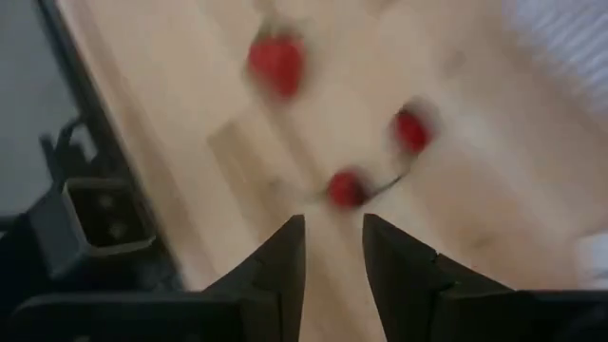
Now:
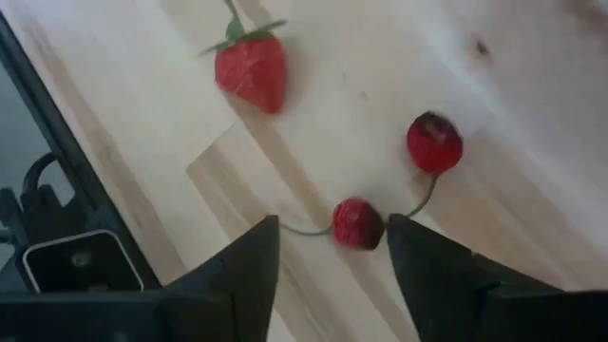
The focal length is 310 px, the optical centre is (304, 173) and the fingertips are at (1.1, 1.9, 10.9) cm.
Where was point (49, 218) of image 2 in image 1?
[79, 165]
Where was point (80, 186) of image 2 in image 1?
[103, 147]
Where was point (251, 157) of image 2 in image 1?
[264, 133]
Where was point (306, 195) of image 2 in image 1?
[307, 166]
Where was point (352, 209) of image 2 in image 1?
[344, 180]
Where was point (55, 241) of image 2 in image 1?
[86, 182]
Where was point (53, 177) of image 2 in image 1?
[81, 135]
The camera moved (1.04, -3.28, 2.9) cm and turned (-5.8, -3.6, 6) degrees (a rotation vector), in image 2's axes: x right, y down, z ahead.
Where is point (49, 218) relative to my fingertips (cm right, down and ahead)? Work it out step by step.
In image 1: (79, 165)
Lens distortion: small
Without the rotation = (79, 165) rotated by (5.8, 3.6, -6) degrees = (105, 156)
Parallax in y = 156 - 218 = -62 px
Pixels from centre = 156 - 173 = -17 px
Depth = (focal length * move down - pixels from centre * move ahead) / parallax = (310 * (-3.28) - (-17) * 2.9) / (-62) = (-1016.8 - (-49.3)) / (-62) = -967.5 / (-62) = 15.6 cm
Right of the camera ≈ -13.0 cm
Down from the camera ≈ 2.3 cm
Offset = (right, down, depth) - fingertips = (-13.0, 2.3, 15.6) - (1.1, 1.9, 10.9) = (-14.1, 0.4, 4.7) cm
Would the fingertips close on that exact spot? no
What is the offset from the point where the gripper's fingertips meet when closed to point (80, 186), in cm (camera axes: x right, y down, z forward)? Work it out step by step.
In image 1: (103, 147)
Lens distortion: small
Without the rotation = (103, 147) rotated by (5.8, 3.6, -6) degrees = (125, 136)
Parallax in y = 136 - 186 = -50 px
Pixels from centre = 136 - 173 = -37 px
Depth = (focal length * move down - pixels from centre * move ahead) / parallax = (310 * (-3.28) - (-37) * 2.9) / (-50) = (-1016.8 - (-107.3)) / (-50) = -909.5 / (-50) = 18.2 cm
Right of the camera ≈ -13.3 cm
Down from the camera ≈ 0.8 cm
Offset = (right, down, depth) - fingertips = (-13.3, 0.8, 18.2) - (1.1, 1.9, 10.9) = (-14.4, -1.1, 7.3) cm
Would the fingertips close on that exact spot? no
